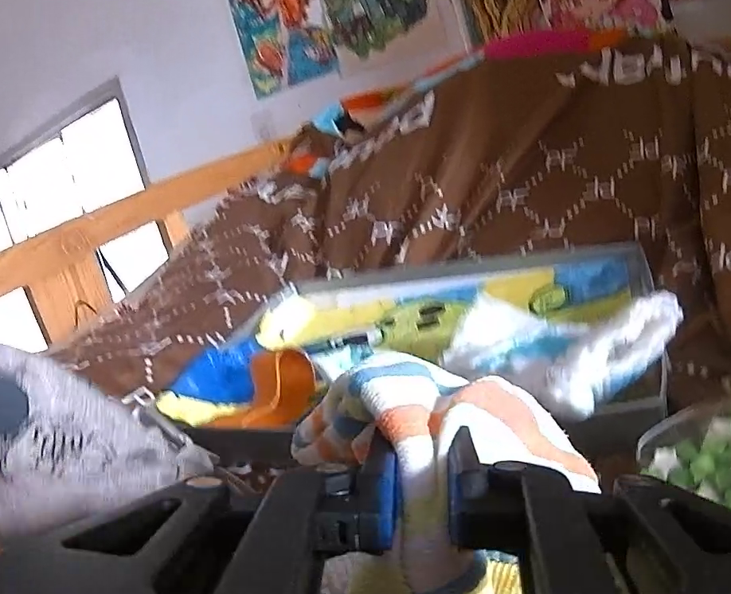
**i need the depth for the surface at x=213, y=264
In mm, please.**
approx. 690 mm

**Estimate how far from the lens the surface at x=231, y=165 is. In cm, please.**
approx. 103 cm

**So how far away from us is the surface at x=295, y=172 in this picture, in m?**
approx. 1.03 m

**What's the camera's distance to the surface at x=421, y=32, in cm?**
approx. 117 cm

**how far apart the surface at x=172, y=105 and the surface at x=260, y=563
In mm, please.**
approx. 1678 mm

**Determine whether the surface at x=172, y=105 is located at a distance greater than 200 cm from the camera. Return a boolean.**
false

